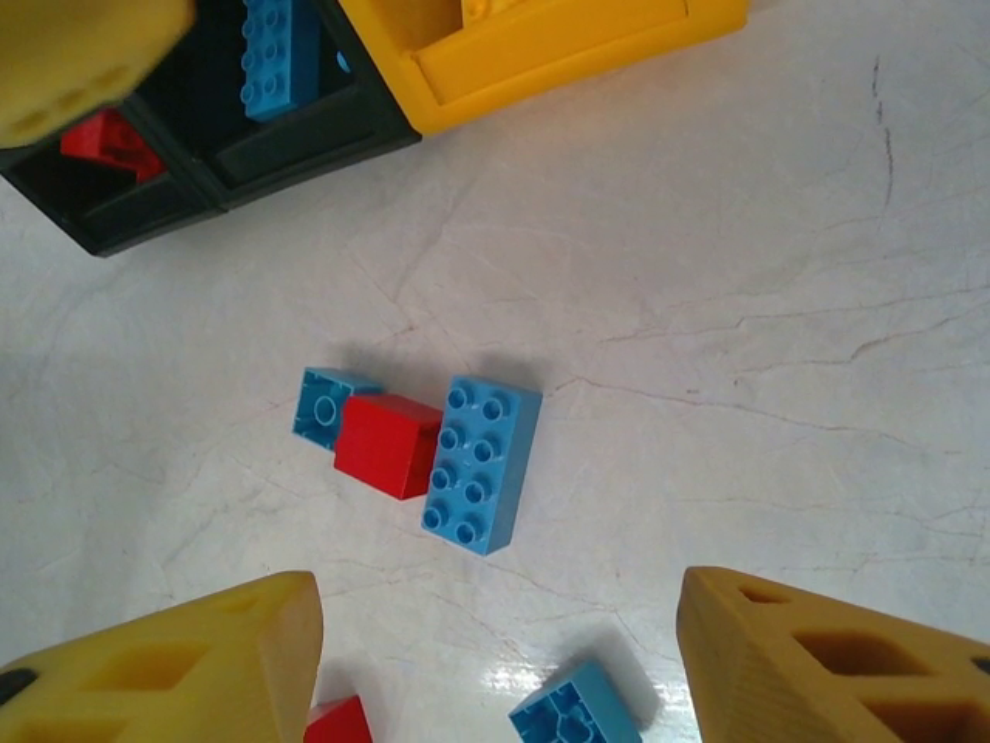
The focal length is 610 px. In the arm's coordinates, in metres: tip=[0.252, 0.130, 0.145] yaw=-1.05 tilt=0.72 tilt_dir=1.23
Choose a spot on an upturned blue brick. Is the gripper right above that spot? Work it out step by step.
Upturned blue brick: at (576, 715)
Where the gripper would land: (691, 497)
Offset right in the image ≈ -0.038 m
Offset up in the image ≈ -0.077 m
Image right, in the arm's axes = (cos(yaw), sin(yaw)) = (cos(-1.05), sin(-1.05)) = (0.498, -0.867)
Image up, in the arm's axes = (-sin(yaw), cos(yaw)) = (0.867, 0.498)
Move = offset right × image right + offset up × image up = -0.038 × (0.498, -0.867) + (-0.077) × (0.867, 0.498) = (-0.086, -0.005) m
Goal = tip + move = (0.252, 0.130) + (-0.086, -0.005) = (0.166, 0.125) m
Length of the move = √((-0.086)² + (-0.005)²) = 0.086 m
Lined up (within 0.02 m)? 0.086 ≥ 0.02, so no
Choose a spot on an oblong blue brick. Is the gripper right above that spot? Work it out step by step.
Oblong blue brick: at (483, 465)
Where the gripper would land: (691, 497)
Offset right in the image ≈ -0.072 m
Offset up in the image ≈ 0.010 m
Image right, in the arm's axes = (cos(yaw), sin(yaw)) = (cos(-1.05), sin(-1.05)) = (0.498, -0.867)
Image up, in the arm's axes = (-sin(yaw), cos(yaw)) = (0.867, 0.498)
Move = offset right × image right + offset up × image up = -0.072 × (0.498, -0.867) + 0.010 × (0.867, 0.498) = (-0.027, 0.067) m
Goal = tip + move = (0.252, 0.130) + (-0.027, 0.067) = (0.225, 0.197) m
Length of the move = √((-0.027)² + 0.067²) = 0.072 m
Lined up (within 0.02 m)? 0.072 ≥ 0.02, so no
